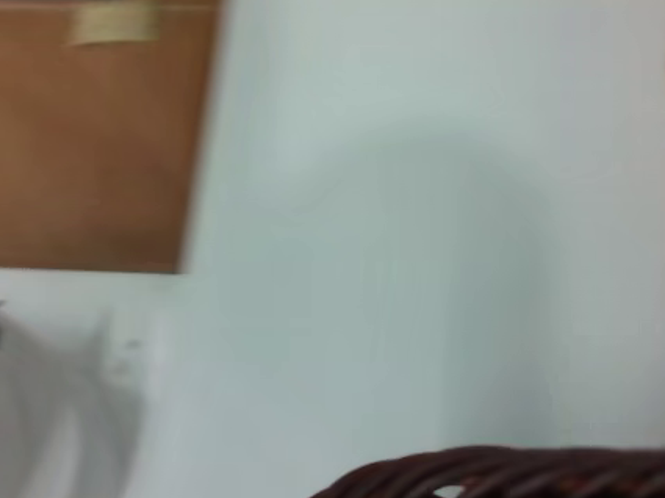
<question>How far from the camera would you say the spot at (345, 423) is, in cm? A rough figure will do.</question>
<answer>29</answer>
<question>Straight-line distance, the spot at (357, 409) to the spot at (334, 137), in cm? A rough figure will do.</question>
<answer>10</answer>
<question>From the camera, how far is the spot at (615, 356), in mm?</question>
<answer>274</answer>
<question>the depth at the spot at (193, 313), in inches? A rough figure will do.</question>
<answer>13</answer>
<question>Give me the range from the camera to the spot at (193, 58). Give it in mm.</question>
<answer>379</answer>
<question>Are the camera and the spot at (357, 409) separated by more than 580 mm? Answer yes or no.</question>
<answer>No.</answer>
